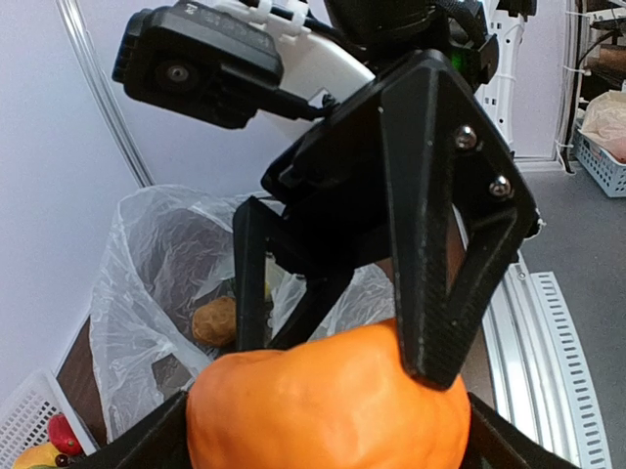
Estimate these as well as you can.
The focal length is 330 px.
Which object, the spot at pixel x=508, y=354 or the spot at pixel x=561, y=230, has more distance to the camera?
The spot at pixel x=561, y=230
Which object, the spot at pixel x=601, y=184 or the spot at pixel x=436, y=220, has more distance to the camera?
The spot at pixel x=601, y=184
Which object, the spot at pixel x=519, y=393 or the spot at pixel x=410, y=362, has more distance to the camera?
The spot at pixel x=519, y=393
